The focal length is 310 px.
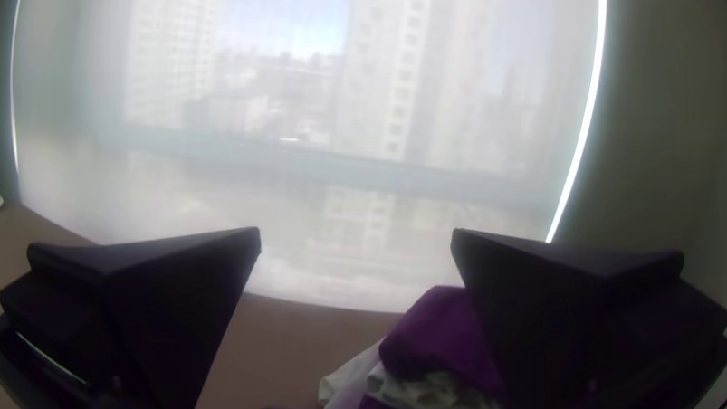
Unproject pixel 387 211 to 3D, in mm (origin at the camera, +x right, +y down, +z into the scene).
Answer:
(53, 16, 703)

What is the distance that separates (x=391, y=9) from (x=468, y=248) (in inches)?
22.56

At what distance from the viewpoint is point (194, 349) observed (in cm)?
6.6

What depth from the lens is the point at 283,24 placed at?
21.03 inches

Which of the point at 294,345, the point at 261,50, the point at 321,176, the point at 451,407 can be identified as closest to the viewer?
the point at 451,407

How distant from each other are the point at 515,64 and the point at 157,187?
0.924 meters

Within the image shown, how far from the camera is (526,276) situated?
0.220ft

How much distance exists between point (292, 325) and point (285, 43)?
0.530 m

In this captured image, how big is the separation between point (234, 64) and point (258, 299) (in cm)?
47.6

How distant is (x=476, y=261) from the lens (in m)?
0.092

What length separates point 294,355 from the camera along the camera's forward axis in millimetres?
428

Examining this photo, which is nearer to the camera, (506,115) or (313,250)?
(506,115)

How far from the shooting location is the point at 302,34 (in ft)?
1.783

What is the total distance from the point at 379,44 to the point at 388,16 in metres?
0.061

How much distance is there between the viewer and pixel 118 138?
2.126 feet

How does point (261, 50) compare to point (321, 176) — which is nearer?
point (261, 50)

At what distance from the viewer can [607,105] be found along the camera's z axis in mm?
559

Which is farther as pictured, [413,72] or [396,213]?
[396,213]

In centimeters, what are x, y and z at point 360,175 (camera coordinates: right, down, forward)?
(-0.6, -6.3, 66.9)

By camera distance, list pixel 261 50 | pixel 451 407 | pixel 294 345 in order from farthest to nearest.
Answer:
pixel 261 50 → pixel 294 345 → pixel 451 407

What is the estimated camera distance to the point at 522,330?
0.067 metres

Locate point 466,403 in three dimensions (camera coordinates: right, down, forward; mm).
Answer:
(99, 198, 247)

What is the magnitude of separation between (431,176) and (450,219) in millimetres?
119
